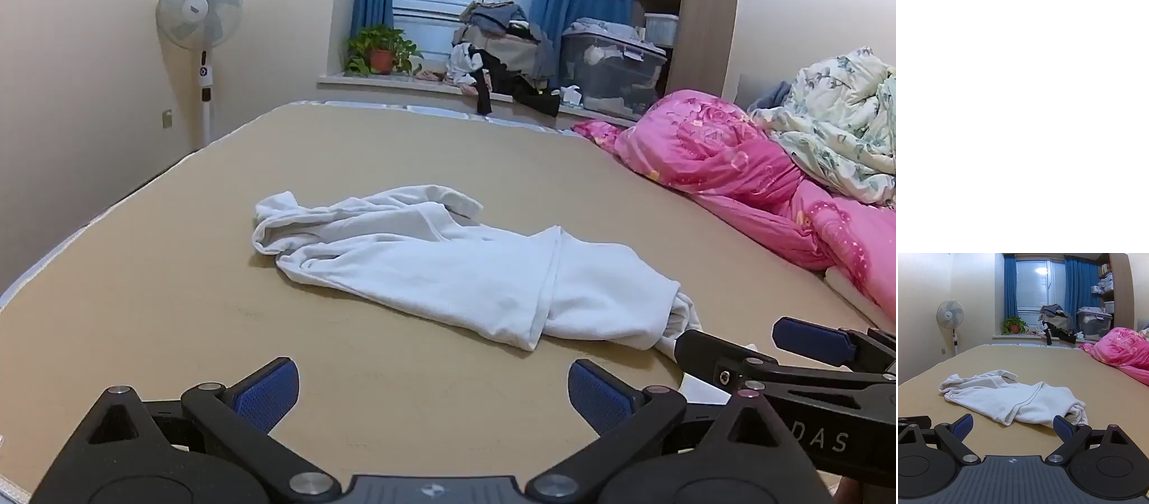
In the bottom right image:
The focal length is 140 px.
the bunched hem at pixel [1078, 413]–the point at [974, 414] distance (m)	0.288
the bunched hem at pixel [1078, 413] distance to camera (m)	0.337
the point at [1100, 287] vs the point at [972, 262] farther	point at [1100, 287]
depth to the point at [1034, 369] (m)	0.799
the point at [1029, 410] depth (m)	0.390
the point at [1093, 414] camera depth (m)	0.410
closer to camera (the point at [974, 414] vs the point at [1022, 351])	point at [974, 414]
